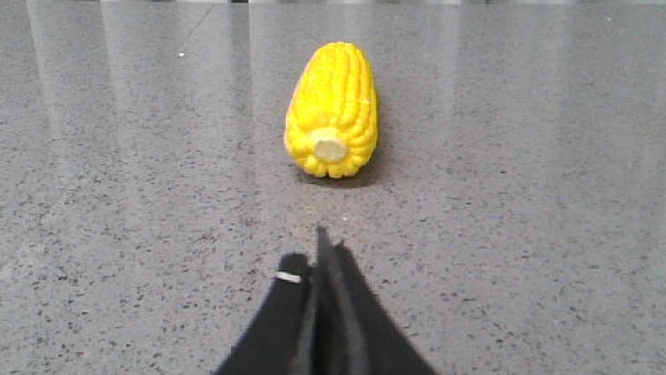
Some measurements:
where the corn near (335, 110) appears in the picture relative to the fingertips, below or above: above
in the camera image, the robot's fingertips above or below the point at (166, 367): above
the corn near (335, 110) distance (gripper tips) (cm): 23.3
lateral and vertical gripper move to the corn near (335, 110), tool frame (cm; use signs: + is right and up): 1.0, -4.6
